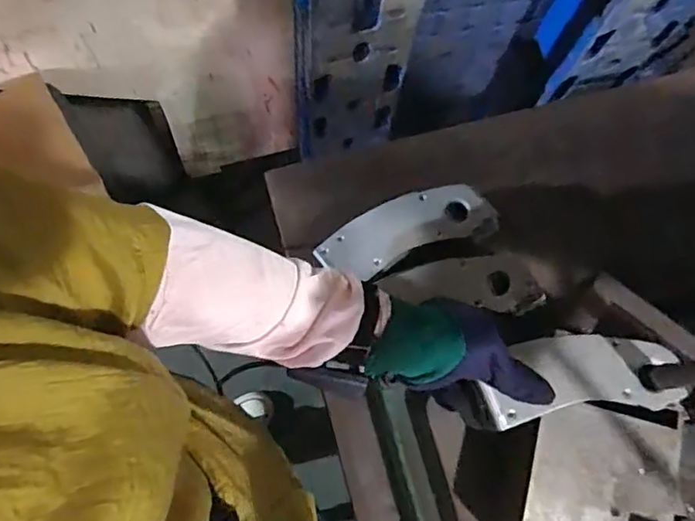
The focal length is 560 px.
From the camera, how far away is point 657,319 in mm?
487

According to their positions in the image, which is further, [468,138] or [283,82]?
[283,82]

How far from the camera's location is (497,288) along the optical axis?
0.568m

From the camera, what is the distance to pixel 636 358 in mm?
488

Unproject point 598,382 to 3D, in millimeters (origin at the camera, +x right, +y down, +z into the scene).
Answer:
(209, 102, 479)

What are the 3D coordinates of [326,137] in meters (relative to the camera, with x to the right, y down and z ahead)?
(-0.036, -0.206, 0.937)

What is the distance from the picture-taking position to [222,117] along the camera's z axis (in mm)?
1133

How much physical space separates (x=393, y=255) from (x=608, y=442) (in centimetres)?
25.5

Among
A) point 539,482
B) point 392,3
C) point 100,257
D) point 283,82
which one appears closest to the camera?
point 100,257

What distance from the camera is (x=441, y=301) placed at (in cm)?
47.5

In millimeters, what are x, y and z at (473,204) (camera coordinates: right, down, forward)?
(132, -59, 594)

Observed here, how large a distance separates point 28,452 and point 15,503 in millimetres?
18

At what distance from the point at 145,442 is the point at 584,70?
90.6cm

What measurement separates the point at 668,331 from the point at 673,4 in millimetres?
543

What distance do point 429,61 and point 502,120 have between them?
0.363 metres

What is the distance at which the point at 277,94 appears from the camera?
1.105 meters

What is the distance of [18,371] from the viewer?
0.678 ft

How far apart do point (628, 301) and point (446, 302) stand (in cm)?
16.0

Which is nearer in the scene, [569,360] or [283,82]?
[569,360]

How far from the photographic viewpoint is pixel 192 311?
0.375 meters

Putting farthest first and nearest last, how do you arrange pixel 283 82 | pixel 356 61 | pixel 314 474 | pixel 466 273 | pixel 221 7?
pixel 314 474
pixel 283 82
pixel 221 7
pixel 356 61
pixel 466 273

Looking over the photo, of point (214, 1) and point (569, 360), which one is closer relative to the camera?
point (569, 360)

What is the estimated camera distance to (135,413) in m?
0.244
